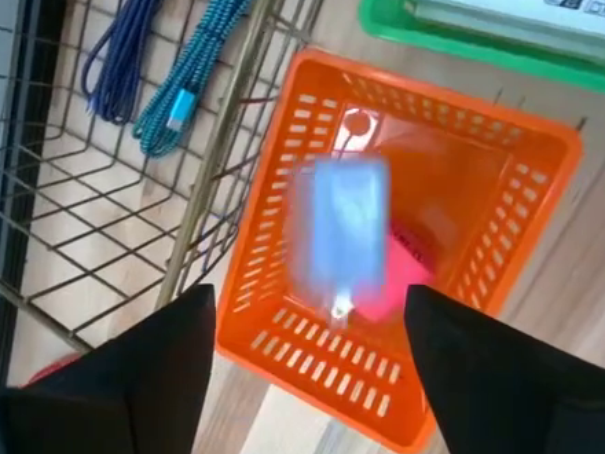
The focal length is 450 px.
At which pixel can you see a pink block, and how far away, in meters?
(406,273), 0.231 meters

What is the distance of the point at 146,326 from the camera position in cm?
7.9

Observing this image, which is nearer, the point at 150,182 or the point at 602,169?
the point at 602,169

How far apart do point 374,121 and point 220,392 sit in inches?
8.20

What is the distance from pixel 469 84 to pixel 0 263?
0.354m

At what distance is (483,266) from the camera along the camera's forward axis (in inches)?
8.03

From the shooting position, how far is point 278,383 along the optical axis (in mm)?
225

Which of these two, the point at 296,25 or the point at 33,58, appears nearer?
the point at 296,25

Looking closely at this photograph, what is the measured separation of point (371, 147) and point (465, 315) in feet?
0.514

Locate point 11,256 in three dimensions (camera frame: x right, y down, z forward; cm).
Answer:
(-23.1, 2.4, 33.8)

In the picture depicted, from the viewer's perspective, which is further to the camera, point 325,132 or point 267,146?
point 325,132

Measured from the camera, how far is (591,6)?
6.41 inches

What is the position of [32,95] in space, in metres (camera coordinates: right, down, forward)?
(-0.182, -0.088, 0.287)

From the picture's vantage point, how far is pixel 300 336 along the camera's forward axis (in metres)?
0.253

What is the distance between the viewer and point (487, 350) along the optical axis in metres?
0.075

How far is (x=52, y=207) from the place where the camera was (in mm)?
322

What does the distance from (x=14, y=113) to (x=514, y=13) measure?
0.993 feet

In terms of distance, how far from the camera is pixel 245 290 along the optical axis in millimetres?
231
